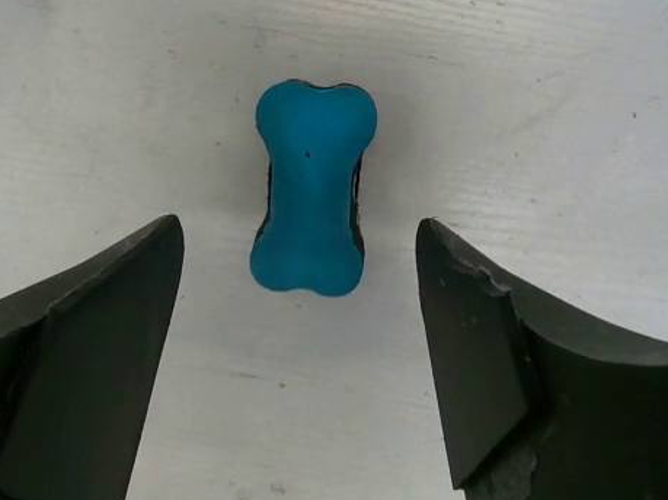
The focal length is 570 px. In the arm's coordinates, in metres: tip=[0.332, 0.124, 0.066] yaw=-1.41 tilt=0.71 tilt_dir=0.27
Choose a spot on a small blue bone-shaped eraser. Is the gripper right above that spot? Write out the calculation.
Small blue bone-shaped eraser: at (316, 130)
Where the gripper would land: (313, 196)
Error right in the image: about 0.002 m
Error up in the image: about 0.022 m
Image right, in the arm's axes = (cos(yaw), sin(yaw)) = (cos(-1.41), sin(-1.41)) = (0.160, -0.987)
Image up, in the arm's axes = (-sin(yaw), cos(yaw)) = (0.987, 0.160)
Move = error right * image right + error up * image up = 0.002 * (0.160, -0.987) + 0.022 * (0.987, 0.160) = (0.022, 0.002) m
Target = tip + move = (0.332, 0.124) + (0.022, 0.002) = (0.354, 0.126) m
Distance to move = sqrt(0.022^2 + 0.002^2) = 0.022 m
Lined up (within 0.02 m)? 0.022 >= 0.02, so no
